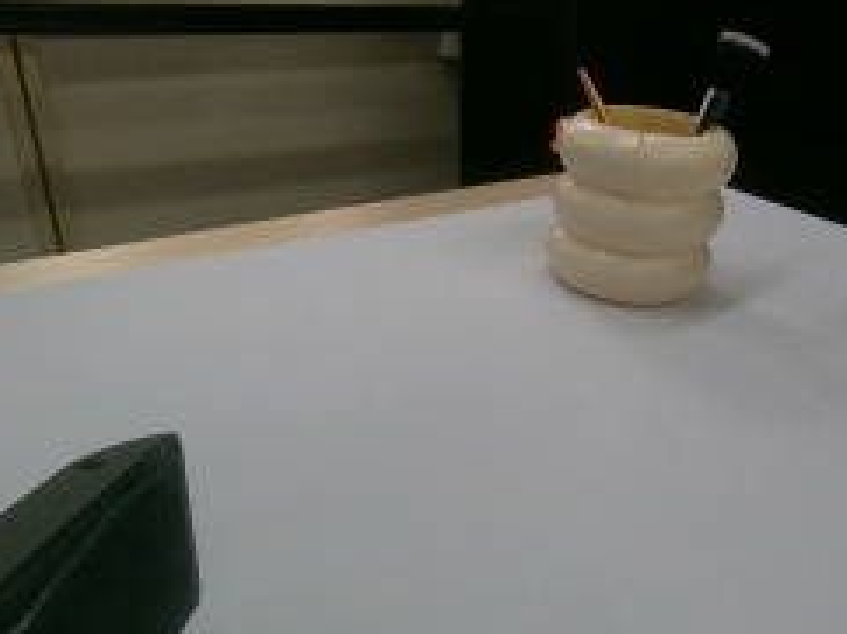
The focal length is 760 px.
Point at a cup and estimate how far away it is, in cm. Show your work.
Location: (635, 197)
Edges: (555, 197), (723, 213)
Size in the image = √((723 − 555)² + (213 − 197)²) = 169 px
Actual size ≈ 9.7 cm
Depth = focal length × actual size ÷ size in the image = 760 × 9.7 ÷ 169 = 43.6 cm
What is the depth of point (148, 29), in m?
1.044
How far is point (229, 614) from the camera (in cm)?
23.3
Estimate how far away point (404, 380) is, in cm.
36.2
